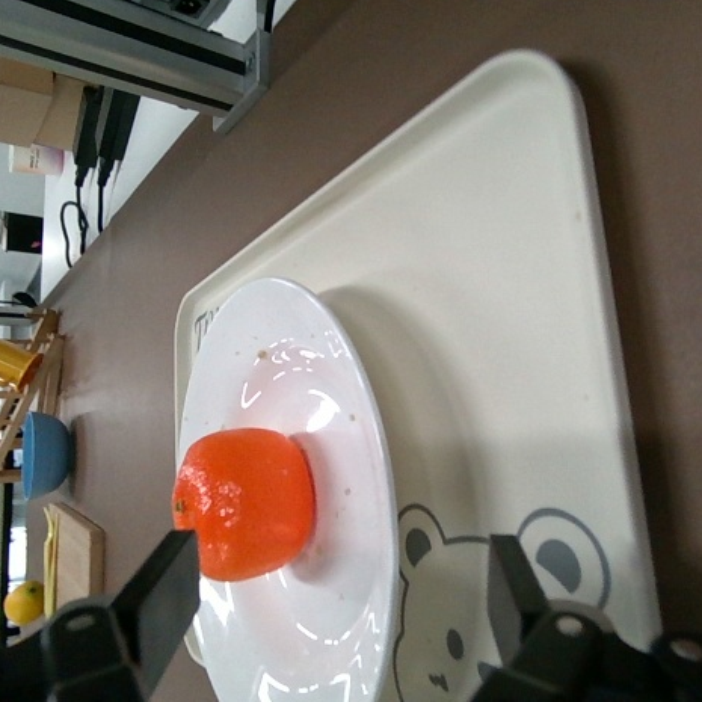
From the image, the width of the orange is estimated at 6 cm.
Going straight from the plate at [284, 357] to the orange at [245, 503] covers 6 cm.
